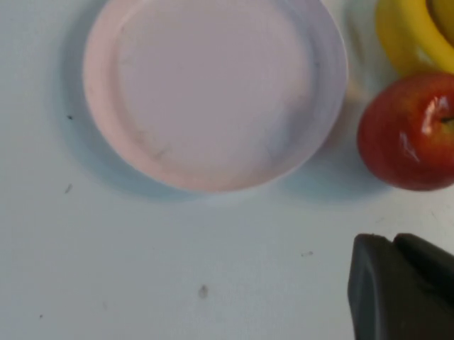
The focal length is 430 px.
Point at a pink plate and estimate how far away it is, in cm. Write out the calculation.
Position in the image: (213, 93)
Edges: (85, 95), (343, 95)
Apparent size = 343 - 85 = 258 px
True size ≈ 18.6 cm
Distance = focal length * true size / apparent size = 430 * 18.6 / 258 = 31.0 cm
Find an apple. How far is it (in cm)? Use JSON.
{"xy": [407, 135], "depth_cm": 25.6}
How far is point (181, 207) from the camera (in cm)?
30.5
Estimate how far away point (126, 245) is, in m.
0.296
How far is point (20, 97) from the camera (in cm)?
31.2
